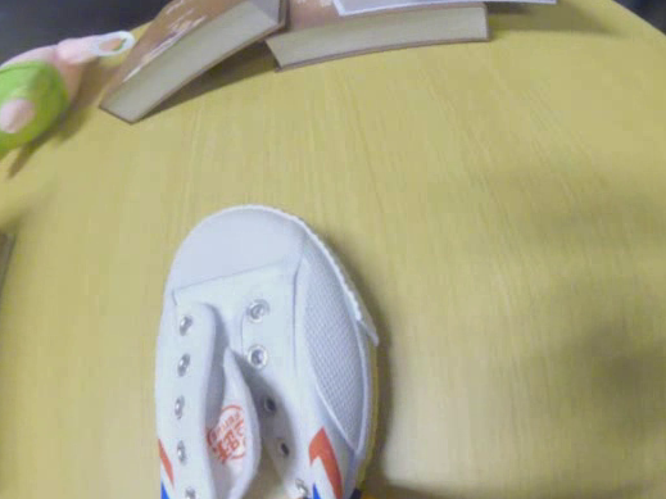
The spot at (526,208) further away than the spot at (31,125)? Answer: No
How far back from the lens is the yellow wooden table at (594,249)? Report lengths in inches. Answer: It's roughly 7.4 in from the lens.
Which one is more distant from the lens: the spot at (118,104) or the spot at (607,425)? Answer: Farther: the spot at (118,104)
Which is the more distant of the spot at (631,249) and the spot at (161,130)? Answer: Farther: the spot at (161,130)
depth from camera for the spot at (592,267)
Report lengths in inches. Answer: Maybe 7.2 in.
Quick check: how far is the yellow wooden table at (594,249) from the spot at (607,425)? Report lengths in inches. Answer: My estimate is 3.9 in.
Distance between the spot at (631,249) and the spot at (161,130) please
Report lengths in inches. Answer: 13.4 in or so.
